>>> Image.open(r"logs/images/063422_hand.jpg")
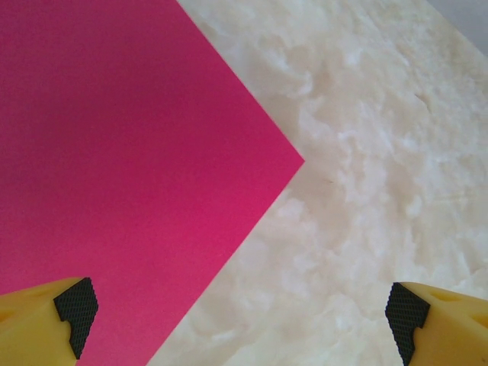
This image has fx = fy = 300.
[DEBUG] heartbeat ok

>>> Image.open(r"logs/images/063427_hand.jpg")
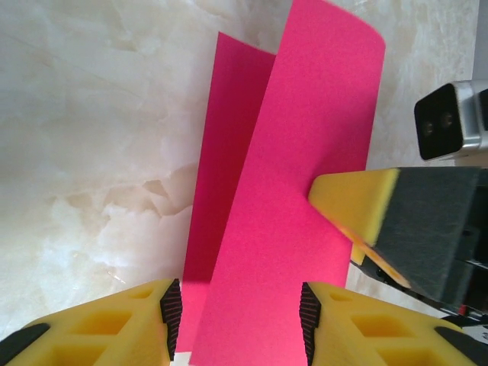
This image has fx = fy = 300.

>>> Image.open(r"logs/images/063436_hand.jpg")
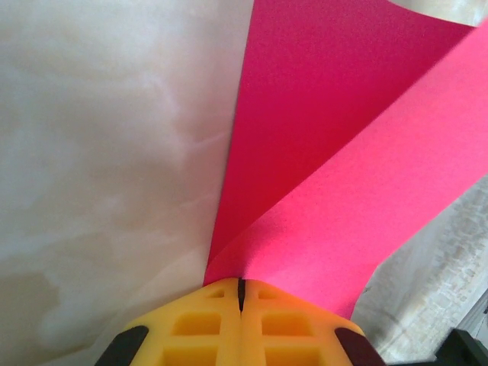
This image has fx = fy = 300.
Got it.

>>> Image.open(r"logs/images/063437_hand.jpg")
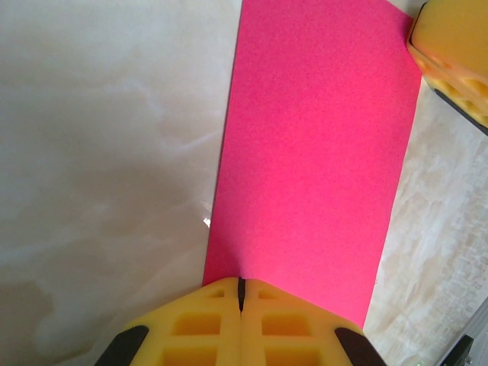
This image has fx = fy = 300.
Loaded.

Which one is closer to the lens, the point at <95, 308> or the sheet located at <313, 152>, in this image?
the point at <95, 308>
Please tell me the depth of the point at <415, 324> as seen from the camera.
approx. 24 centimetres
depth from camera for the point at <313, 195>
approx. 10 centimetres
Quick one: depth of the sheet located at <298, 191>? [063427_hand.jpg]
approx. 15 centimetres
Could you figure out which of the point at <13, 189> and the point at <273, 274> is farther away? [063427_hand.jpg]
the point at <273, 274>
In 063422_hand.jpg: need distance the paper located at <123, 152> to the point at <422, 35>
approx. 31 centimetres
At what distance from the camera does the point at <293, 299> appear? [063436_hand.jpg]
approx. 8 centimetres
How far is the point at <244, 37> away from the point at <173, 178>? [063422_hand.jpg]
approx. 11 centimetres
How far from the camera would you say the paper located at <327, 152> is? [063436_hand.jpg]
approx. 9 centimetres
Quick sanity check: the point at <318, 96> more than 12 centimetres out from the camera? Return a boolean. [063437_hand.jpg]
false
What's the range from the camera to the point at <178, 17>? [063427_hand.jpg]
approx. 16 centimetres
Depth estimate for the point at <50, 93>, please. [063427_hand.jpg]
approx. 12 centimetres
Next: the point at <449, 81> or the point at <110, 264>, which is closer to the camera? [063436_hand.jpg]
the point at <110, 264>
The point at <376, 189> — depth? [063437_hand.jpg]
approx. 13 centimetres
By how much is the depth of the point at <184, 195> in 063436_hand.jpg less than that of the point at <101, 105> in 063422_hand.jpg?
8 centimetres
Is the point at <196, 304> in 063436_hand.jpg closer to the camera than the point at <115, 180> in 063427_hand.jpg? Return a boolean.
true
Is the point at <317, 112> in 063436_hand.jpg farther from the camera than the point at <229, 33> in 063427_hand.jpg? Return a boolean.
false
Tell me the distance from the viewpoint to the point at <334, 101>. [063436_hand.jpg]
approx. 8 centimetres
